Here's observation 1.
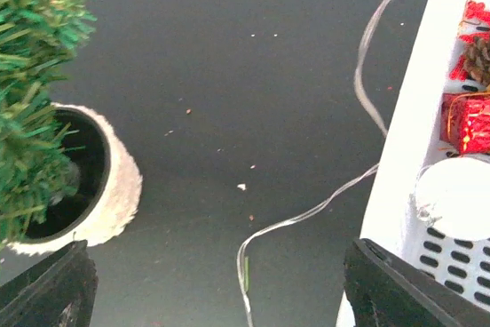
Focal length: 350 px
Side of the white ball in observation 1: right.
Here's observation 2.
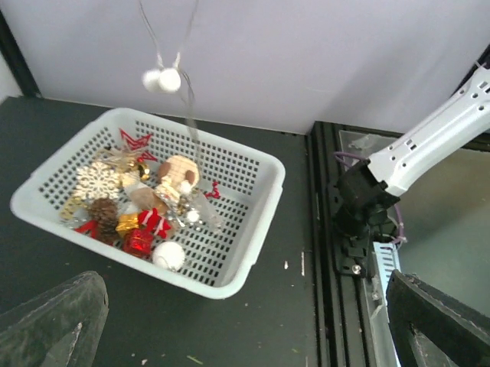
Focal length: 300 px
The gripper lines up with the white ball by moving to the left.
